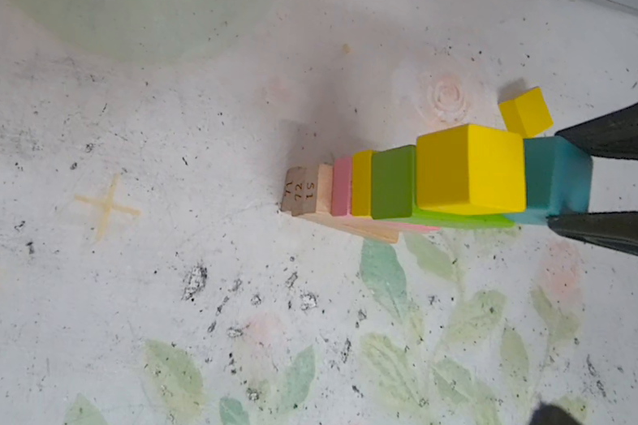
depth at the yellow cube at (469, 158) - 20.8 cm
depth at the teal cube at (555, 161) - 22.1 cm
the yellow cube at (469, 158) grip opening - 4.2 cm
